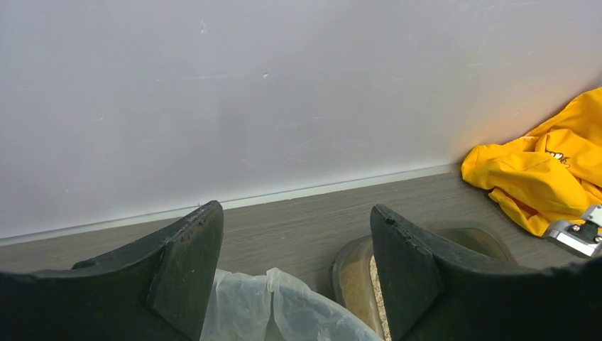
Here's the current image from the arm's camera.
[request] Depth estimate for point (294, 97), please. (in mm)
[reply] 408 mm.
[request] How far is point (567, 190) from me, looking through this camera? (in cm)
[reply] 50.0 cm.
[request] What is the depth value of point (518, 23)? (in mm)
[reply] 427 mm.
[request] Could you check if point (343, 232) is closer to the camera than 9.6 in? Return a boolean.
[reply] False
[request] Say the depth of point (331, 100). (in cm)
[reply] 43.3 cm.
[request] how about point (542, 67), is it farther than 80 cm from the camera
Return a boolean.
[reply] False
